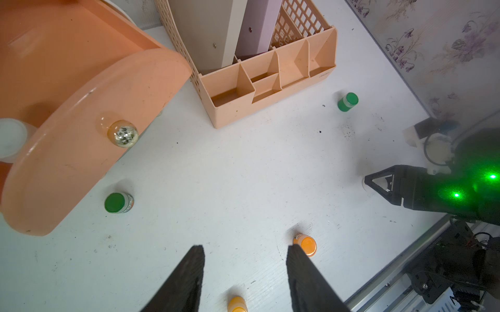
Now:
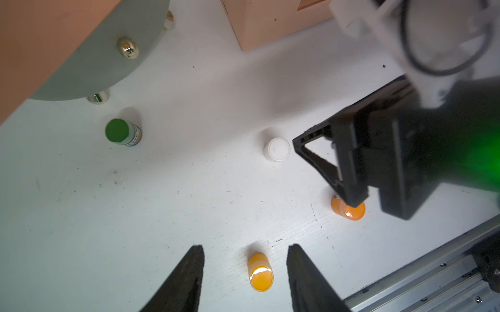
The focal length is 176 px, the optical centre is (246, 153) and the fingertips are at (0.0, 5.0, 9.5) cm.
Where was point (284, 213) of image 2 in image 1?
[256, 256]
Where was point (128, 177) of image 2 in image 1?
[121, 240]
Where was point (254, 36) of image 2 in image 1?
[223, 120]
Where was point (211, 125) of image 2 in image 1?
[192, 188]
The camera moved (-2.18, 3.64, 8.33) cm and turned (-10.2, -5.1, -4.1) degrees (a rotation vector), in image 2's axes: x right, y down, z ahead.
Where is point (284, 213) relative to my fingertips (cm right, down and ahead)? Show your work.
In image 1: (256, 256)
Lens distortion: small
Without the rotation = (256, 256) rotated by (10.2, 5.1, 4.1) degrees = (265, 219)
Disparity in x = 265 - 284 = -19 px
Pixels from centre = 265 - 246 = 19 px
Depth = (focal length × move right - pixels from centre × move ahead) / disparity = (176 × (-2.18) - 19 × 8.33) / (-19) = (-383.68 - 158.27) / (-19) = -541.95 / (-19) = 28.5 cm
Right of the camera ≈ 6.2 cm
Down from the camera ≈ 9.0 cm
From the fingertips = (right, down, depth) - fingertips = (6.2, 9.0, 28.5) - (0.0, 5.0, 9.5) = (6.2, 4.0, 19.0) cm
Is that point where the fingertips would close? no
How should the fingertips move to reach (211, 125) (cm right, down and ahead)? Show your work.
In image 1: (192, 188)
Lens distortion: small, but non-square pixels can throw off triangulation
Depth by eye ≈ 28.0 cm
Right of the camera ≈ -5.6 cm
Down from the camera ≈ -4.2 cm
From the fingertips = (right, down, depth) - fingertips = (-5.6, -4.2, 28.0) - (0.0, 5.0, 9.5) = (-5.6, -9.2, 18.5) cm
Is that point where the fingertips would close? no
